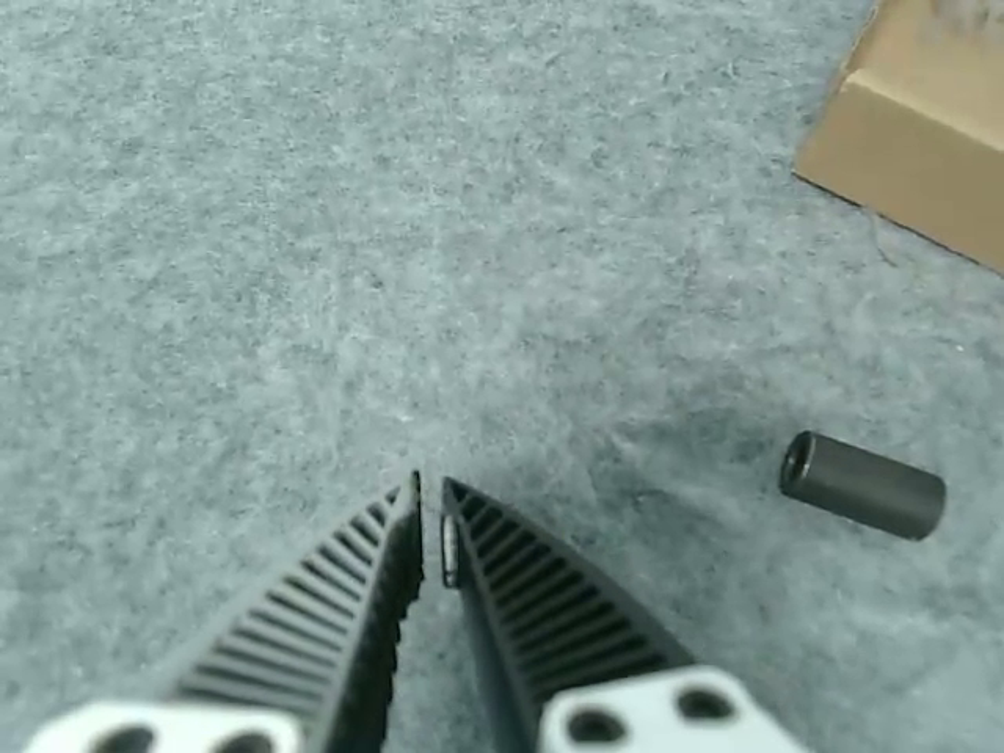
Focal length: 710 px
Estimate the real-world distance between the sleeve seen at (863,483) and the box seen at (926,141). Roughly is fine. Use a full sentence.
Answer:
The 3D distance between the sleeve and the box comes to 9 centimetres.
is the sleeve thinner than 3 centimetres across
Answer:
yes
